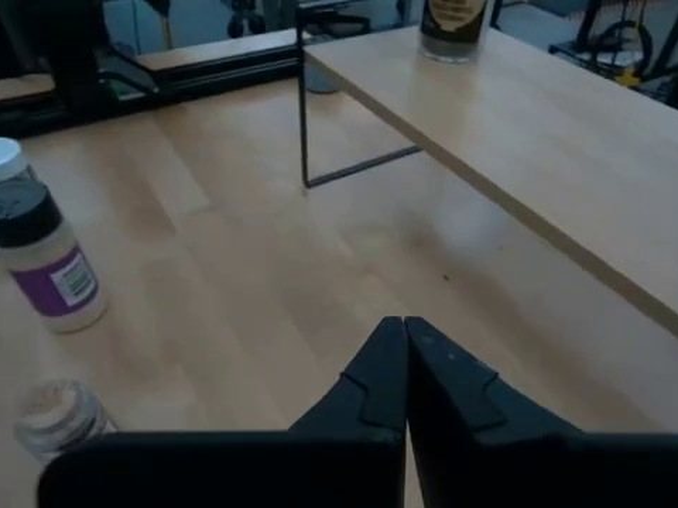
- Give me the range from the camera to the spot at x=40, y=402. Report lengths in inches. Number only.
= 10.0
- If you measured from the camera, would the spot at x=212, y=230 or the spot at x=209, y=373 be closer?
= spot at x=209, y=373
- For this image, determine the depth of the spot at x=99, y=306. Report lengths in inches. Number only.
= 14.5
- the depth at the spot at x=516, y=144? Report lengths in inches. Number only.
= 11.2
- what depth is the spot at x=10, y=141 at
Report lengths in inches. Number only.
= 13.9
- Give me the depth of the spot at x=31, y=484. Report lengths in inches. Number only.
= 11.0
